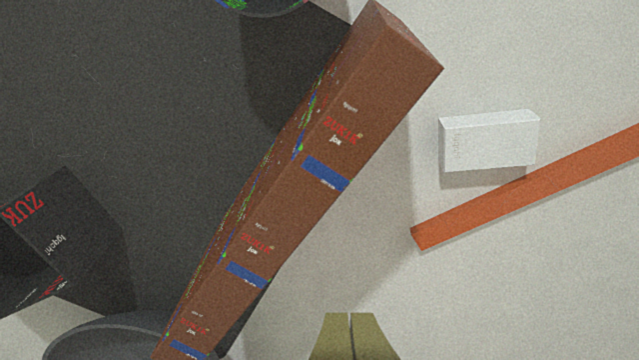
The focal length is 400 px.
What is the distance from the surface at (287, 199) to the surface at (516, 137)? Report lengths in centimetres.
15cm
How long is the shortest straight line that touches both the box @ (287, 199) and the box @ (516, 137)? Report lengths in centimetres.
5cm
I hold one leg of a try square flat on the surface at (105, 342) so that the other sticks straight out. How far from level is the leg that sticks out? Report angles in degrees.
42°
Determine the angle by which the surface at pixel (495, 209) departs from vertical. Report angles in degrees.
90°
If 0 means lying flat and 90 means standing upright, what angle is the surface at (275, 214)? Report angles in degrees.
0°
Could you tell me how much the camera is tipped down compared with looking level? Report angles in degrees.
62°
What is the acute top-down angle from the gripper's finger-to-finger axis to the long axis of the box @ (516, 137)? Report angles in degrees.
8°
